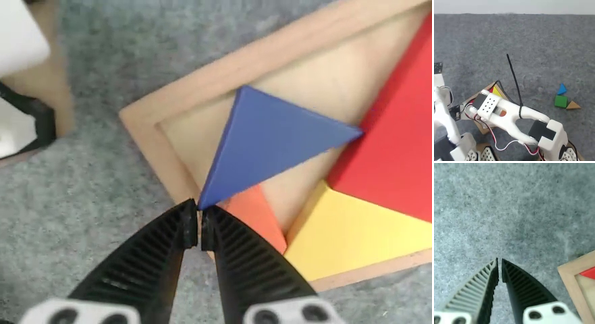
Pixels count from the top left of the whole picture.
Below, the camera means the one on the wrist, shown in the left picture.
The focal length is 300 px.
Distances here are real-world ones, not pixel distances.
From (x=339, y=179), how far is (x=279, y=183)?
25 mm

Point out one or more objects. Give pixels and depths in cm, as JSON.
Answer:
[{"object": "square wooden tray", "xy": [223, 77], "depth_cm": 11.3}, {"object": "dark blue wooden triangle", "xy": [276, 138], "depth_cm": 11.8}]

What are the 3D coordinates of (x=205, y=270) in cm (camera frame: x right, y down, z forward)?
(-0.9, 5.6, 15.9)

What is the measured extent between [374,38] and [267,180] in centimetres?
6.8

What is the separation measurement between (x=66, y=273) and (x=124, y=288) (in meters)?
0.102

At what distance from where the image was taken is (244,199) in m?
0.136

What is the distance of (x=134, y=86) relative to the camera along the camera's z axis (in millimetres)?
116

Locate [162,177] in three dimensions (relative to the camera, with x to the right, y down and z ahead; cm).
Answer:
(-2.7, 0.7, 13.4)

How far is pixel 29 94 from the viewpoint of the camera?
0.119 meters

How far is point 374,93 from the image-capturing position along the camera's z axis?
0.385 ft

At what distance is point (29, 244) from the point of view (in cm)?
15.4

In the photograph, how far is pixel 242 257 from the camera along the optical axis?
0.096 m

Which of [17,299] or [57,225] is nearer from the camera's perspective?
[57,225]

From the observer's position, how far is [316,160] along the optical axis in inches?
5.14

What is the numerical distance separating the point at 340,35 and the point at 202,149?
6.7 cm

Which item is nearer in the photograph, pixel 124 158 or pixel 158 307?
pixel 158 307

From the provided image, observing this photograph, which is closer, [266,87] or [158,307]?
[158,307]

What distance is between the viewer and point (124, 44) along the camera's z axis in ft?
0.358
